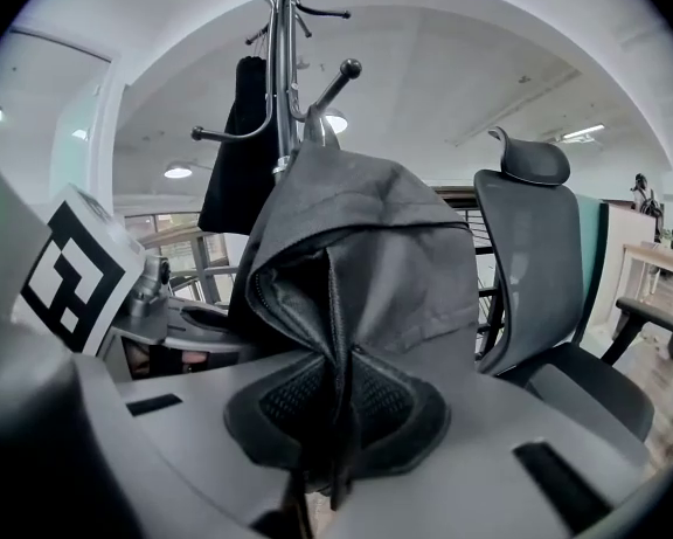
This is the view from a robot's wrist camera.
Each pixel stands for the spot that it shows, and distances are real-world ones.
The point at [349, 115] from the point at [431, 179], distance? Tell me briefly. Approximately 9.9ft.
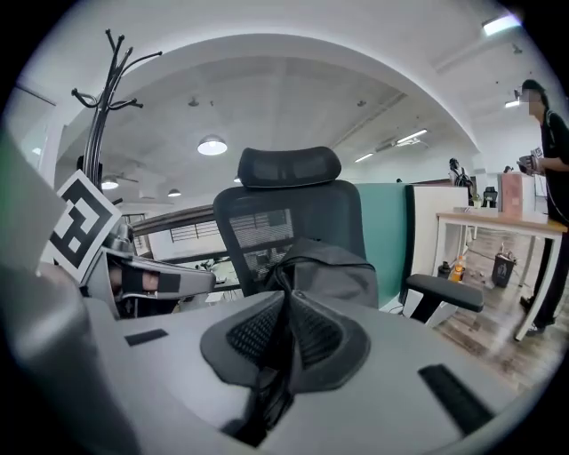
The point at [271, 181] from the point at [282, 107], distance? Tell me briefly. Approximately 11.6ft.
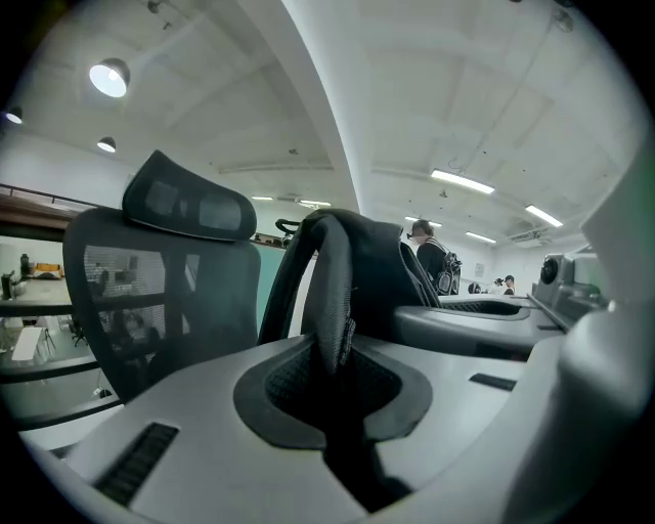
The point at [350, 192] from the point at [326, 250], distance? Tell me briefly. Approximately 8.5ft.
